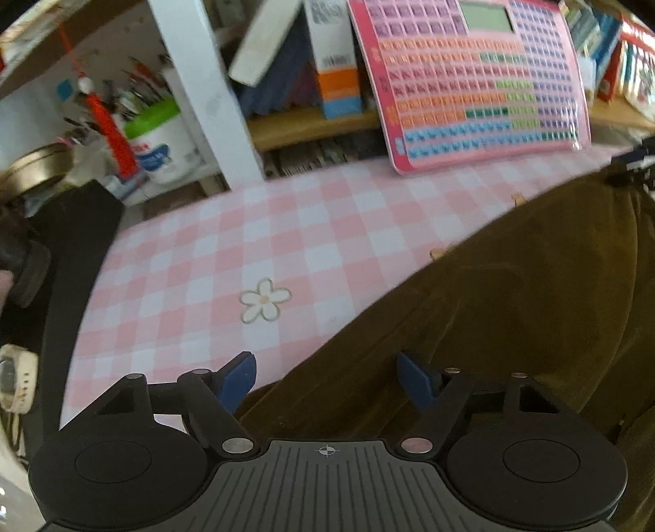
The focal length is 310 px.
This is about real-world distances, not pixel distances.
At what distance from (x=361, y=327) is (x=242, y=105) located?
0.307m

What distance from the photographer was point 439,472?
0.050 m

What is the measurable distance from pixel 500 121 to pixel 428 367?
0.287 meters

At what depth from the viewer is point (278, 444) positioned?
60 millimetres

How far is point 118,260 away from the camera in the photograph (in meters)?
0.287

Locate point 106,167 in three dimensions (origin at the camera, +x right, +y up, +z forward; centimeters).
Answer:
(-35.2, 18.3, 36.5)

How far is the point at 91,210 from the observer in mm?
287

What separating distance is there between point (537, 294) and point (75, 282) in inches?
16.26

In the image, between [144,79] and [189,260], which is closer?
[189,260]

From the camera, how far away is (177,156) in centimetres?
33.0

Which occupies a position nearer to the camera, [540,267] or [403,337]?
[403,337]

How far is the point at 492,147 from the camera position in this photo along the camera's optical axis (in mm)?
267

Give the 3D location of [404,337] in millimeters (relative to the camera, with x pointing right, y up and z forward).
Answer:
(39, -28, 152)

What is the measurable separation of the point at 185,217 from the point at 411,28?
306mm

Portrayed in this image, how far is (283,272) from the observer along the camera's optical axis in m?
0.232

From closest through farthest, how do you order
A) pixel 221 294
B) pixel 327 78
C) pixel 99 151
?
pixel 221 294, pixel 327 78, pixel 99 151

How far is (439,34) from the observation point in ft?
0.694

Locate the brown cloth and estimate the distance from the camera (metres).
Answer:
(512, 295), 0.166 metres
